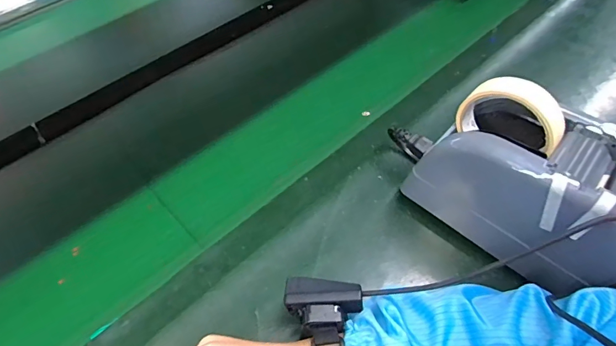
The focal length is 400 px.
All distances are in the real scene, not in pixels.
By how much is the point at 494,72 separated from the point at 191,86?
493 millimetres

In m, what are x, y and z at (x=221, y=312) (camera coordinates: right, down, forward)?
(-0.090, 0.144, 0.404)

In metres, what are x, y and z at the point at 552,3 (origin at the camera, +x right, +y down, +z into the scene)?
(0.447, -0.312, 0.753)

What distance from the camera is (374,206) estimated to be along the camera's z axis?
48.4cm

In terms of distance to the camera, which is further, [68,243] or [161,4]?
[161,4]

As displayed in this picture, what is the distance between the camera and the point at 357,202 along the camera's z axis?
0.486 meters

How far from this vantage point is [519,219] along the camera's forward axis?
0.390 metres

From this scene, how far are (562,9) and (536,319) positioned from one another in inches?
25.50

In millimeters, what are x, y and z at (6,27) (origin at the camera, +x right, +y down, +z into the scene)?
(-572, -275, 741)

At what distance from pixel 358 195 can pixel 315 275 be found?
117mm

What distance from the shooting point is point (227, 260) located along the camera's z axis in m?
0.434

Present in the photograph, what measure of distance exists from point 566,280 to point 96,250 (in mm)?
493

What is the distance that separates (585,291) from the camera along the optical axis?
327 millimetres

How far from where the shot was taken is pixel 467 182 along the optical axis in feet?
1.366

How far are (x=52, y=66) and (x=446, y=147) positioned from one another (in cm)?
86.5

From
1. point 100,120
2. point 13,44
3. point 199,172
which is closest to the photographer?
point 199,172

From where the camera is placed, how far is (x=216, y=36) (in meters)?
0.684

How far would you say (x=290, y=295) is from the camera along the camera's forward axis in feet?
1.174

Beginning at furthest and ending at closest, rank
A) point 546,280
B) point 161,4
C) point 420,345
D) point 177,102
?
point 161,4, point 177,102, point 546,280, point 420,345

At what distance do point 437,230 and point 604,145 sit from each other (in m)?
0.176

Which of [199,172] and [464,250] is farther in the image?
[199,172]

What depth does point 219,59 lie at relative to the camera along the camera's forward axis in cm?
69.7
